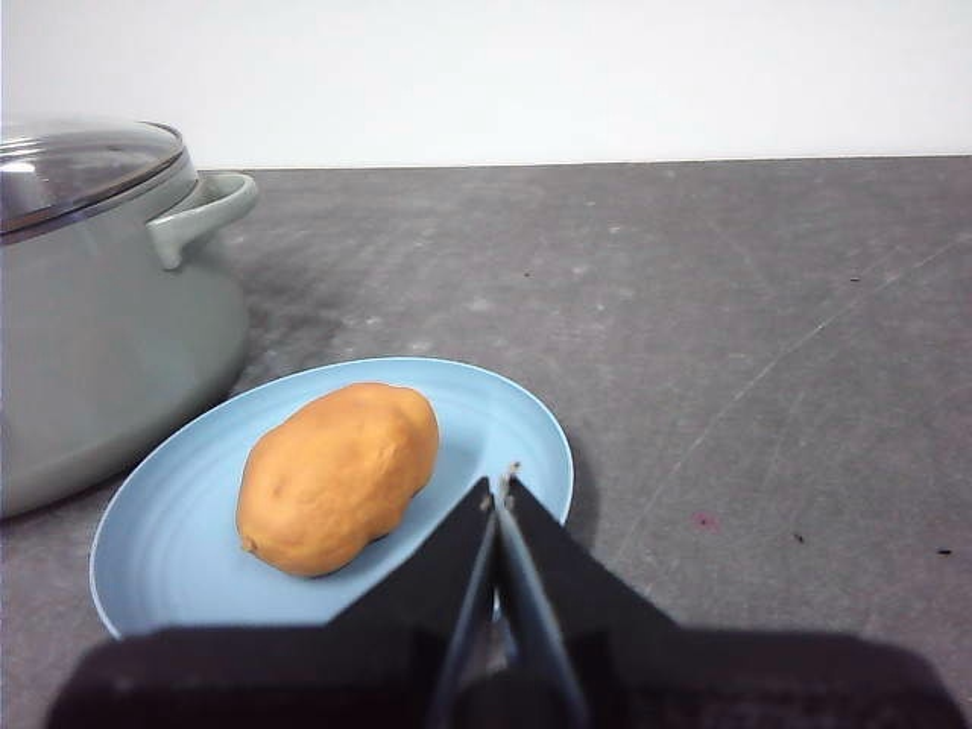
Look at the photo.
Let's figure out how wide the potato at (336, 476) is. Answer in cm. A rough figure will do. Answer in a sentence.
Side to side, the width of the potato at (336, 476) is about 6 cm.
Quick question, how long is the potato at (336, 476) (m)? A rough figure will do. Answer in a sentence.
Tip to tip, the potato at (336, 476) measures about 0.09 m.
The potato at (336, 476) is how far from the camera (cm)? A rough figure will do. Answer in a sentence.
In camera coordinates, the potato at (336, 476) has a depth of 26 cm.
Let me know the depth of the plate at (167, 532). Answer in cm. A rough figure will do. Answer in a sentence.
The distance from the camera to the plate at (167, 532) is 30 cm.
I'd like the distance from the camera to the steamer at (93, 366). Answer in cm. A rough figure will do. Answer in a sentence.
The z-distance from the camera to the steamer at (93, 366) is 30 cm.
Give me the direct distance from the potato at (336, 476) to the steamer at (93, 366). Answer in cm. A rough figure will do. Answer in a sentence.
From the potato at (336, 476) to the steamer at (93, 366) it is 13 cm.
